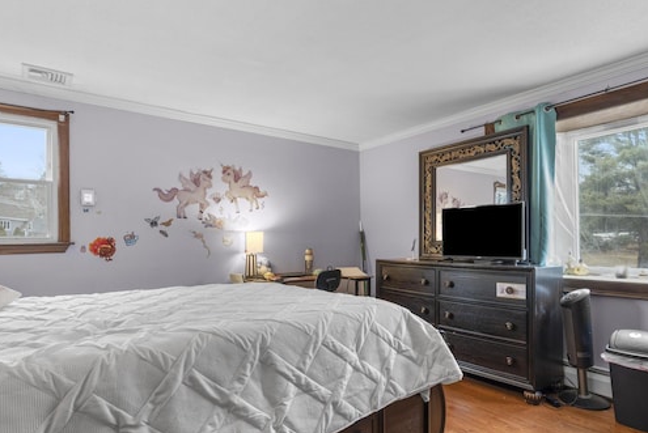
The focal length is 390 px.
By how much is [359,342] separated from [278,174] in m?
3.23

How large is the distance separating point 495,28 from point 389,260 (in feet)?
7.19

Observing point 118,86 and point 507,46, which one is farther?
point 118,86

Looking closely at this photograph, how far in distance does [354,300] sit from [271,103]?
244 centimetres

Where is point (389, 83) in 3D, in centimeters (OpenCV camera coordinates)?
(54, -108, 323)

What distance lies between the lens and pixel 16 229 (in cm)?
336

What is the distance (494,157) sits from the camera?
3538 millimetres

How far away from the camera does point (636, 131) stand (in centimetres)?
293

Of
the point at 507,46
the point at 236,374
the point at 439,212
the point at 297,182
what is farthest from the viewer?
the point at 297,182

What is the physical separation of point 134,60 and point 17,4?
71 centimetres

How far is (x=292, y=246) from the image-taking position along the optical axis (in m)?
4.69

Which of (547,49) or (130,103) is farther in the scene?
(130,103)

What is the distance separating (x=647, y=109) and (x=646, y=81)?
0.89ft

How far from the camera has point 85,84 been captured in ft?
11.0

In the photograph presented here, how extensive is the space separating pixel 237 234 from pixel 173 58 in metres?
1.95

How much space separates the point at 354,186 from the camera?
5.23 m

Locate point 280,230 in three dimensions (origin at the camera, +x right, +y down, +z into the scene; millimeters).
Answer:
(-490, 176, 4620)

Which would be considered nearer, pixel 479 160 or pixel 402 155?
pixel 479 160

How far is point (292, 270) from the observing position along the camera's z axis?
15.3 ft

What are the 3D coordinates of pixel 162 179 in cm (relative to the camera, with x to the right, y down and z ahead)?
(-154, -34, 392)

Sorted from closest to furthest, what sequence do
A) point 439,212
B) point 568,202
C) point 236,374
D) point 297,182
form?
point 236,374, point 568,202, point 439,212, point 297,182

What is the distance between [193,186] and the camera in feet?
13.4

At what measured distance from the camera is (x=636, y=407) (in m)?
2.24
